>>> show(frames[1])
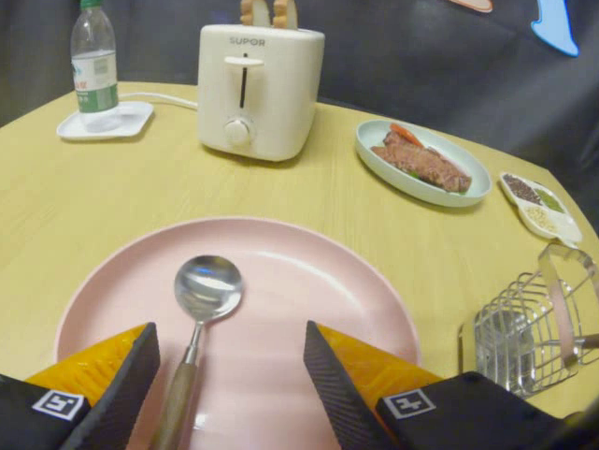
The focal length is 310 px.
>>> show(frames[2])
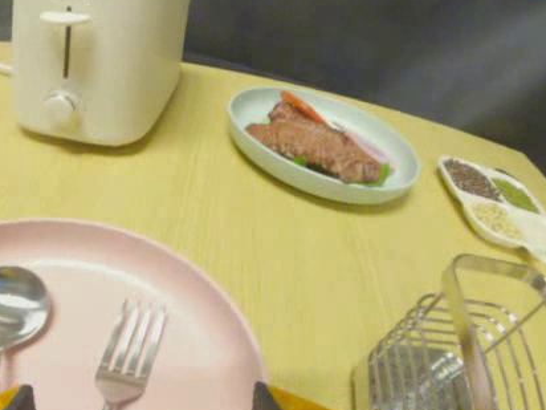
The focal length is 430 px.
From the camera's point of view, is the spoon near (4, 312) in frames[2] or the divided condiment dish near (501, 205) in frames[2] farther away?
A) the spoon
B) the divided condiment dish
B)
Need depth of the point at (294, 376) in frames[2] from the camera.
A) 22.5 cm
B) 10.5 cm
A)
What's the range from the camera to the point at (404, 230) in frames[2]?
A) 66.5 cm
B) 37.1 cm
B)
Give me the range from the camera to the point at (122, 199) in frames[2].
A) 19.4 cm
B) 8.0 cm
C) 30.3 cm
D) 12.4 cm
C)
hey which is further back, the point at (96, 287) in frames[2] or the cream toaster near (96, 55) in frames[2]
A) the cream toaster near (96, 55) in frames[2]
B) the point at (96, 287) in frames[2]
A)
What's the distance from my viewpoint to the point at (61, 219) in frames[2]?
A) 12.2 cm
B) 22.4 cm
B)
